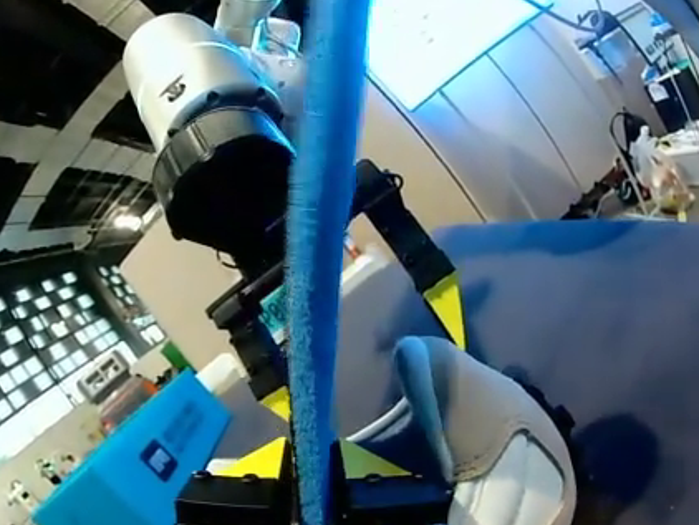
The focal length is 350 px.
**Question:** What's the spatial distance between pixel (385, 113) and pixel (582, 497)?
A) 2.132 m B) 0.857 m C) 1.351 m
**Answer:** A

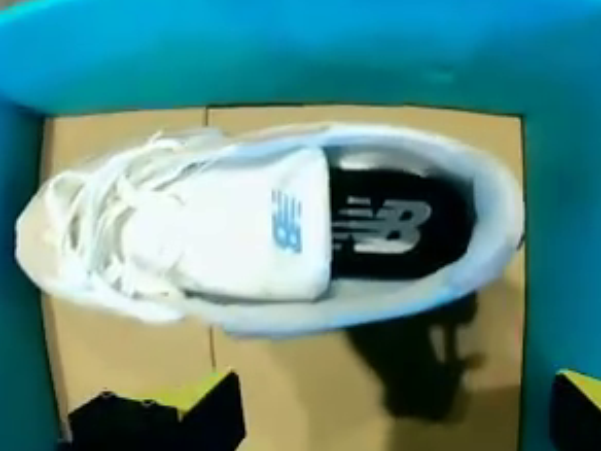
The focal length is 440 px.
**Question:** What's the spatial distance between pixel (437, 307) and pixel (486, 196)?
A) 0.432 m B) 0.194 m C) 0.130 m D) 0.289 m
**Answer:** C

